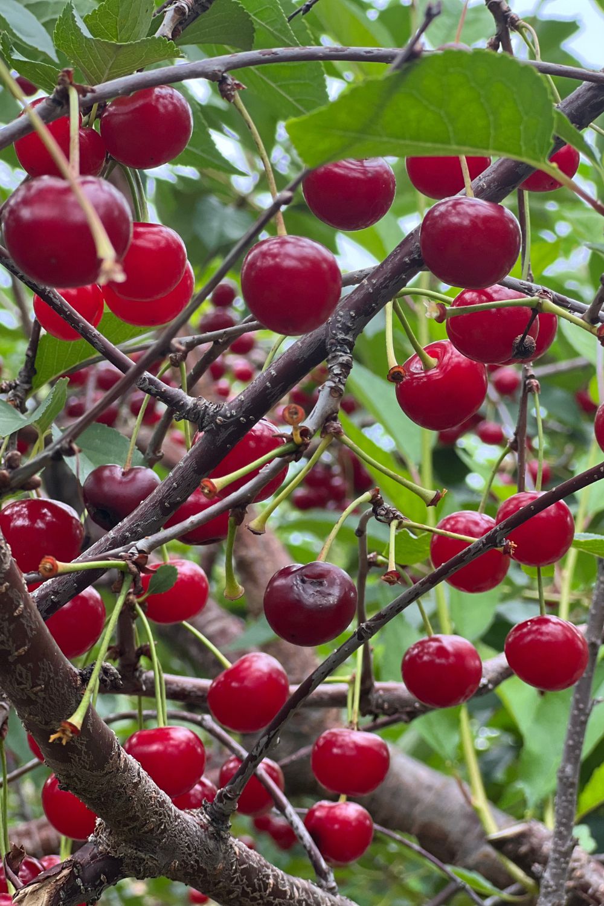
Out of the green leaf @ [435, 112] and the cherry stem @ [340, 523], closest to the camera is the green leaf.
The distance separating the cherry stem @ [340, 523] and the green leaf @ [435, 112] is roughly 0.104m.
